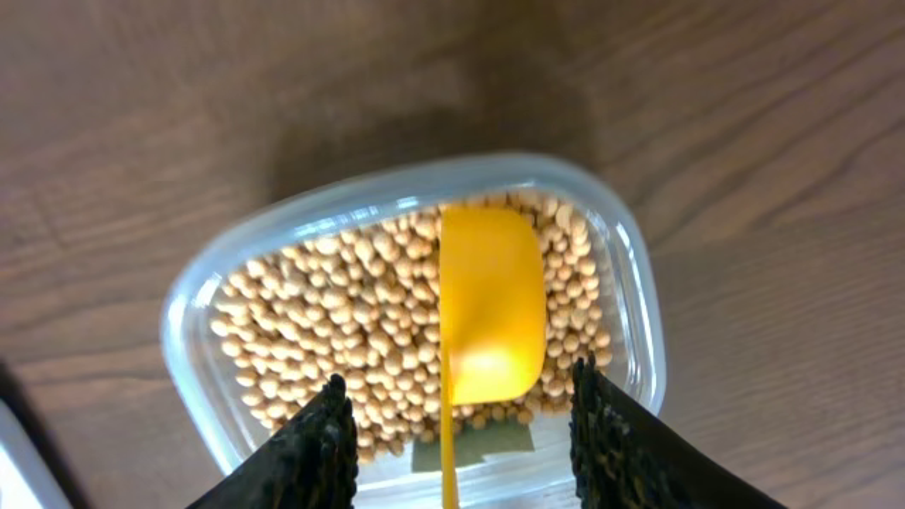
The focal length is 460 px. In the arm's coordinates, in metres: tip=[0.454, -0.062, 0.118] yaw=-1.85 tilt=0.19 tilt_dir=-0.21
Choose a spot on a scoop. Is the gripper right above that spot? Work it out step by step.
Scoop: pixel (491, 263)
Spot straight below the gripper: (450, 349)
Gap right in the image ≈ 0.011 m
Gap up in the image ≈ 0.022 m
Image right, in the arm's axes = (cos(yaw), sin(yaw)) = (cos(-1.85), sin(-1.85)) = (-0.276, -0.961)
Image up, in the arm's axes = (-sin(yaw), cos(yaw)) = (0.961, -0.276)
Move = gap right · image right + gap up · image up = 0.011 · (-0.276, -0.961) + 0.022 · (0.961, -0.276) = (0.018, -0.017) m
New position = tip + move = (0.454, -0.062) + (0.018, -0.017) = (0.472, -0.079) m
Length of the move = √(0.018² + (-0.017)²) = 0.025 m
Lined up (within 0.02 m)? 0.025 ≥ 0.02, so no
